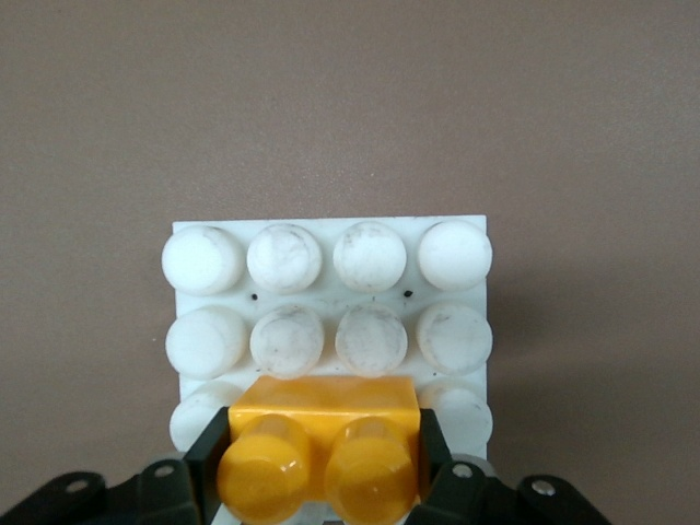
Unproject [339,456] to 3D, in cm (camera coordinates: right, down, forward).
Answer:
(-0.4, 5.4, 12.1)

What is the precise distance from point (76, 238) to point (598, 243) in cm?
22.2

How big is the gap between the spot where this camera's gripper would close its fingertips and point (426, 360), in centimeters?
4.7

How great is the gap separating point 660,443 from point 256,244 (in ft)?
0.621

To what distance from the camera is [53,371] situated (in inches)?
7.23

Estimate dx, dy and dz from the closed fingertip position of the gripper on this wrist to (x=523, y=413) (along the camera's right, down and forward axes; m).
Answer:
(0.083, 0.001, 0.017)

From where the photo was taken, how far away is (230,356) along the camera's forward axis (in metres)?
0.161

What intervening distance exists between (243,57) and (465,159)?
0.333 feet

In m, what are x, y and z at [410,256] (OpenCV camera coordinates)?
(0.022, -0.004, 0.166)

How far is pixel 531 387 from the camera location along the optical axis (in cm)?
18.1

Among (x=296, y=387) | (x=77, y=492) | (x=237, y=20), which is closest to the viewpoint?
(x=77, y=492)

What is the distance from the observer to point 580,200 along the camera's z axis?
176mm

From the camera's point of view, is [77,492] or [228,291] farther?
[228,291]

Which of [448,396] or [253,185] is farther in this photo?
[253,185]

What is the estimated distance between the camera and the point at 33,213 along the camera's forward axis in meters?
0.180

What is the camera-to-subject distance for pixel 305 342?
156 millimetres

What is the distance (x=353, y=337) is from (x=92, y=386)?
0.121m

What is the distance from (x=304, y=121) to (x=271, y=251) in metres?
0.059

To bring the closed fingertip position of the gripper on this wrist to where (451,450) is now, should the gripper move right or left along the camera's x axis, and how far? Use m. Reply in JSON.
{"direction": "right", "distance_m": 0.046}

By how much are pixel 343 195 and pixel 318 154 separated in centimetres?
2.0

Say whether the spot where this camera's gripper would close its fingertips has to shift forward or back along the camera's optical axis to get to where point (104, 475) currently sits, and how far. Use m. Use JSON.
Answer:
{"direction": "forward", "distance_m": 0.022}

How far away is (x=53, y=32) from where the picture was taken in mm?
175

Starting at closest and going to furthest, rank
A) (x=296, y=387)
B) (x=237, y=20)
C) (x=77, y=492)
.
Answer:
(x=77, y=492), (x=296, y=387), (x=237, y=20)

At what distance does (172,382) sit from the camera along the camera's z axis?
0.184m

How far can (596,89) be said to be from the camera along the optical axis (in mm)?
174

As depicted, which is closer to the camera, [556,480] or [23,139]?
[556,480]

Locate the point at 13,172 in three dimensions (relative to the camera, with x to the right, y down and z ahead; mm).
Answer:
(-145, -40, 179)
